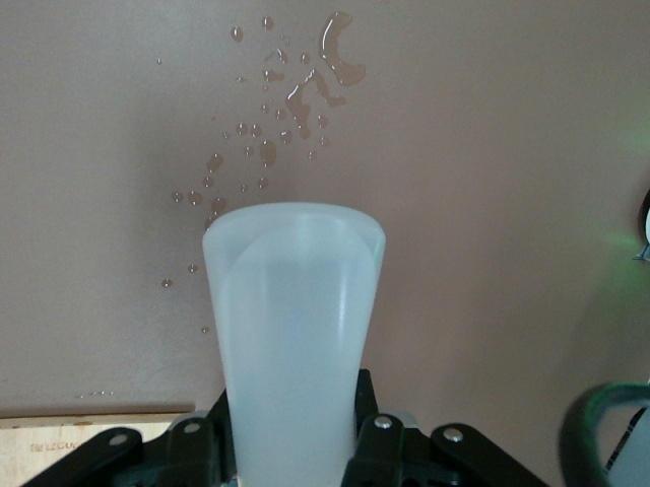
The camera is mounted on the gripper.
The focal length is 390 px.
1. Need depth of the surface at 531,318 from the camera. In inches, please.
22 inches.
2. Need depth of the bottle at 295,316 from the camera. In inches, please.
5 inches.
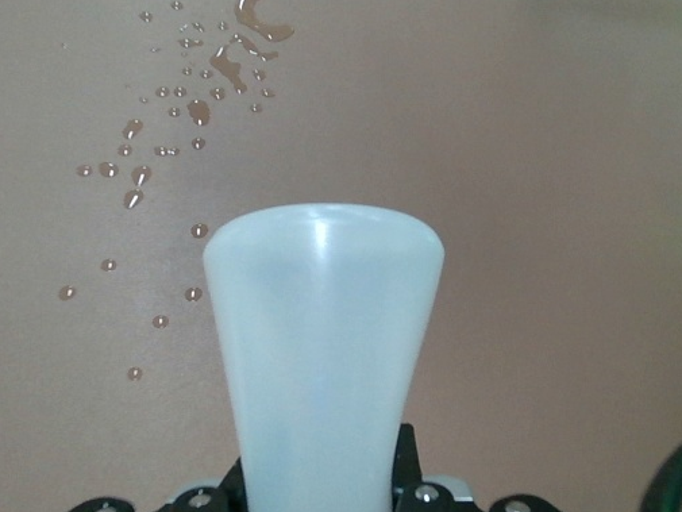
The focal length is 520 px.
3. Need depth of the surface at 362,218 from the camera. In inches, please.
5 inches.
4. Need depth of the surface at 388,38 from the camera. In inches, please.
18 inches.
